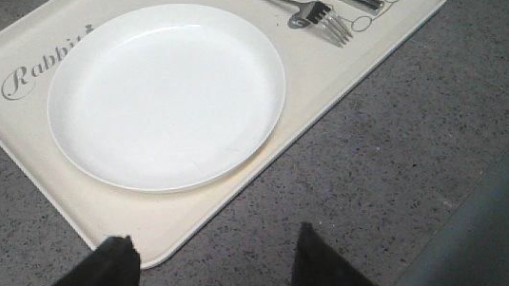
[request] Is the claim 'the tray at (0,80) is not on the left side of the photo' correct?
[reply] no
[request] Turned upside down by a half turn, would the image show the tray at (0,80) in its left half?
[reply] no
